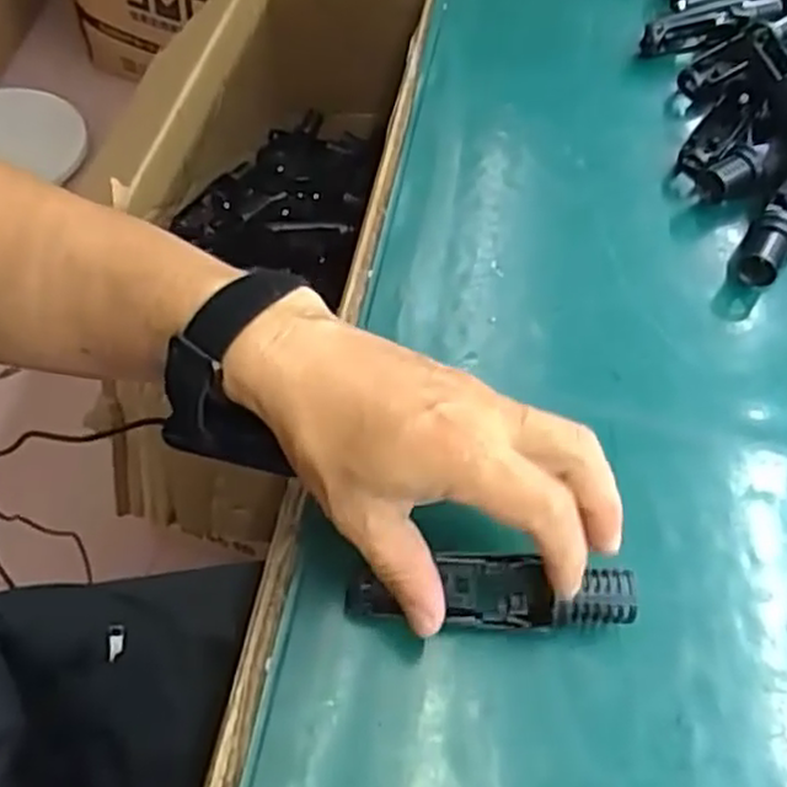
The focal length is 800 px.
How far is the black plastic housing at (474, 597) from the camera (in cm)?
35.9
